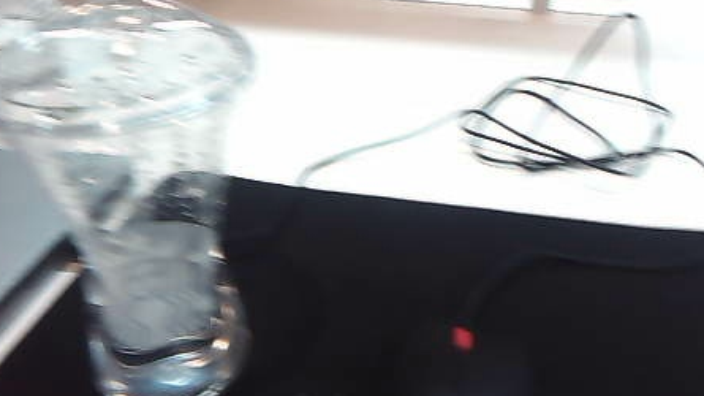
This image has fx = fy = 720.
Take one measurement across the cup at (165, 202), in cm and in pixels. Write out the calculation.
Real span ~ 16.1 cm
Endpoints: (77, 7), (240, 366)
Span in the image = sqrt((240 - 77)**2 + (366 - 7)**2) = 394 px
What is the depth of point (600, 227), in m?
0.401
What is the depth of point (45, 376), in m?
0.311
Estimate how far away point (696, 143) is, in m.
0.486
